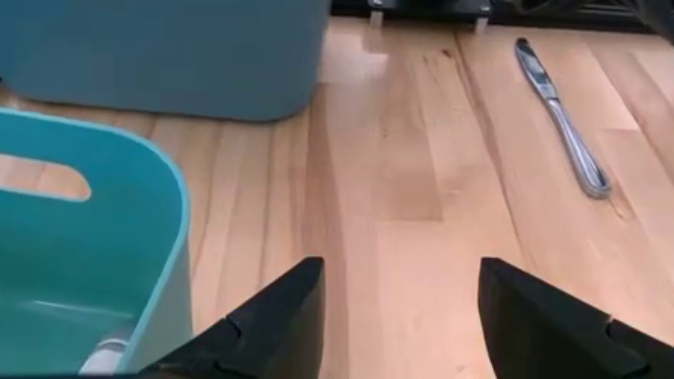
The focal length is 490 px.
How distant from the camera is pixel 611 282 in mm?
288

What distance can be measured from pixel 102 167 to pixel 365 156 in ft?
0.640

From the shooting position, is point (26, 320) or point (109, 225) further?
point (26, 320)

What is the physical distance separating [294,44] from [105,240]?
17.1 centimetres

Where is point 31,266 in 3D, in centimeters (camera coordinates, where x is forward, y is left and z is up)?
(24.6, 15.0, -3.8)

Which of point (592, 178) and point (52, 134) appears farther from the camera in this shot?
point (592, 178)

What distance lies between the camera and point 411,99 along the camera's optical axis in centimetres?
40.5

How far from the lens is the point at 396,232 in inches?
12.10

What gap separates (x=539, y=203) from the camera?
1.085ft

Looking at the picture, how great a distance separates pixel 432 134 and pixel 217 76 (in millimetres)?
163

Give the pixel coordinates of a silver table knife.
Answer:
(564, 119)

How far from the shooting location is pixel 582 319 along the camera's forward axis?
0.072m

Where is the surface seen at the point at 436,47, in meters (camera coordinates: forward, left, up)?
(0.462, -0.095, 0.134)

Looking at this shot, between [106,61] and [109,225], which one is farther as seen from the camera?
[106,61]

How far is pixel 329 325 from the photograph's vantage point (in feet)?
0.860

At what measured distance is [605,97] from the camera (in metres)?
0.421

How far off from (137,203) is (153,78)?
16.9 cm

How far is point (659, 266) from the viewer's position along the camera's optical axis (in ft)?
0.976
